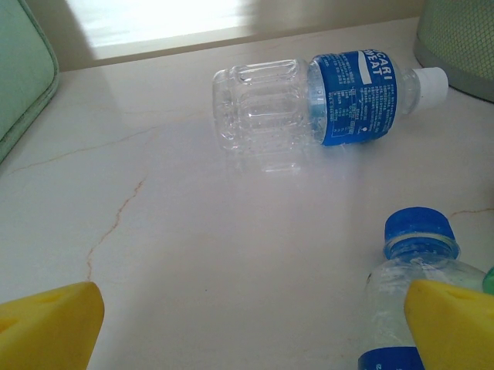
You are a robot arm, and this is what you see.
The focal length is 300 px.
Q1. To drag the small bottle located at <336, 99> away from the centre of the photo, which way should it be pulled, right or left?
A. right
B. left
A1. A

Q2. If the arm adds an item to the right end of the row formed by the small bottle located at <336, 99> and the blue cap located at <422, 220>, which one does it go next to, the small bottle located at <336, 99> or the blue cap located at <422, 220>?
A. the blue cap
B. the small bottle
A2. A

